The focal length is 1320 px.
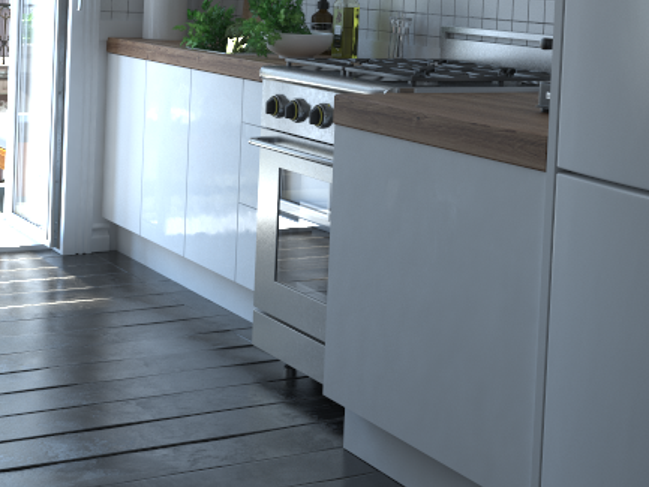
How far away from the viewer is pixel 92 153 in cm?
532

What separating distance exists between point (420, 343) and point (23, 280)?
2.36m

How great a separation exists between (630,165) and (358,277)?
0.97 meters

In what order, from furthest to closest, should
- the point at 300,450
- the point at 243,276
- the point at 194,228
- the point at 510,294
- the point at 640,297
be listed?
the point at 194,228
the point at 243,276
the point at 300,450
the point at 510,294
the point at 640,297

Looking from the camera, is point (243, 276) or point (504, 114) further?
point (243, 276)

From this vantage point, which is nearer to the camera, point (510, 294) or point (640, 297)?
point (640, 297)

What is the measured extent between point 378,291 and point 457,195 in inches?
15.2

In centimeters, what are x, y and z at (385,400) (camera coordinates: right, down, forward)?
(14, 35, 308)

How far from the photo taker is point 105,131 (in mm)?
5346

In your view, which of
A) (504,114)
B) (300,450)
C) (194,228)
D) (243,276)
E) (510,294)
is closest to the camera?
(510,294)

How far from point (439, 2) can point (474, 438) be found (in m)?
1.80

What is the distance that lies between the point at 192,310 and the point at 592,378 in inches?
92.4

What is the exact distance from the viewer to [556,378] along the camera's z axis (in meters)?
2.55

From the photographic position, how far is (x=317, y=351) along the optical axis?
3692 millimetres

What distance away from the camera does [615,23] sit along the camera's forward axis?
7.57 feet

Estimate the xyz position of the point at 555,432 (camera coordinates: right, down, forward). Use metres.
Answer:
(0.43, 0.35, 2.57)

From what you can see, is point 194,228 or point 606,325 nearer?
point 606,325

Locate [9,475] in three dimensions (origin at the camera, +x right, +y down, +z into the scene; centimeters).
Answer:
(-72, 52, 311)

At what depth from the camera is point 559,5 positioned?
246 cm

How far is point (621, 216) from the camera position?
234 cm

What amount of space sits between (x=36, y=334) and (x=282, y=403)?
0.95 m

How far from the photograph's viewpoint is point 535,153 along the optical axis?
2554mm

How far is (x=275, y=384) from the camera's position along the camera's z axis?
385 cm
